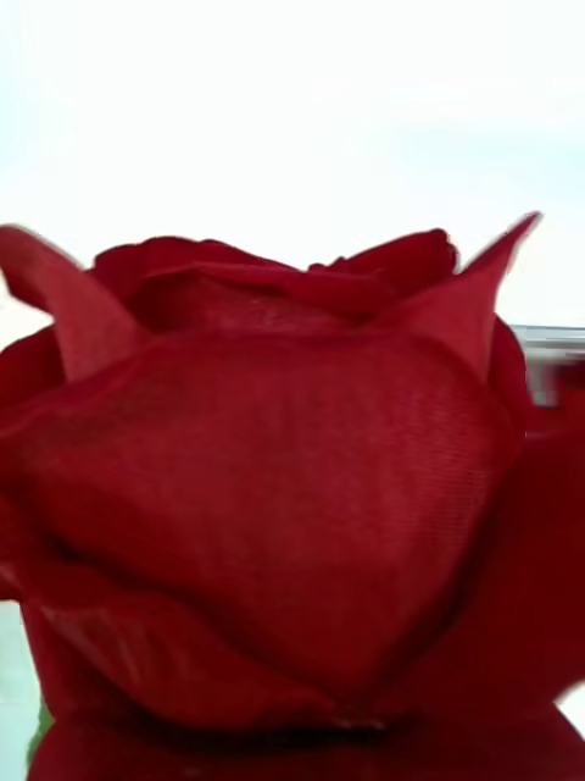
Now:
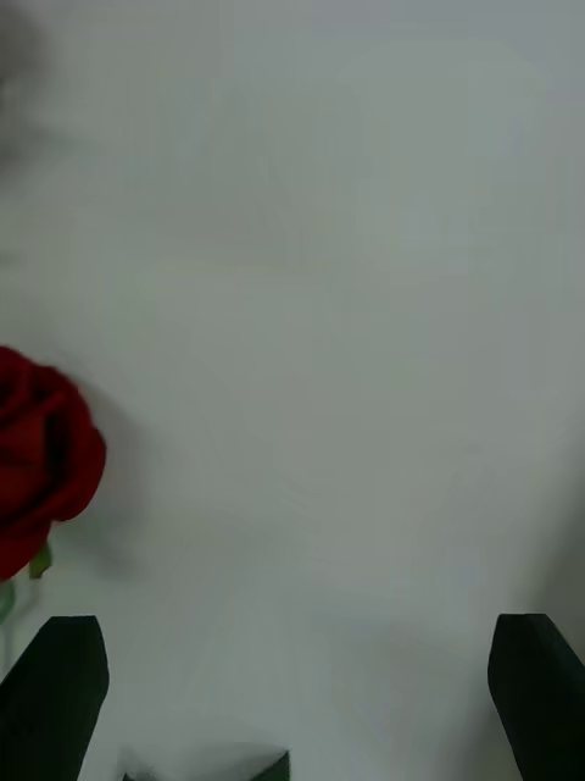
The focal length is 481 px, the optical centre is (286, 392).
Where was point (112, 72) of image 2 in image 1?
out of view
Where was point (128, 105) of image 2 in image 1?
out of view
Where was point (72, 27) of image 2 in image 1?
out of view
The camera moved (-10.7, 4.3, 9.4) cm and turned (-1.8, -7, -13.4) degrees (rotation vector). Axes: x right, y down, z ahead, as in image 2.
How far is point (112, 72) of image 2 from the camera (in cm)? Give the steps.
Same point in image 1: out of view, so can't triangulate
Depth ≈ 18.7 cm
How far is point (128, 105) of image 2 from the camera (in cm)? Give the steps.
Same point in image 1: out of view, so can't triangulate
Depth ≈ 18.9 cm
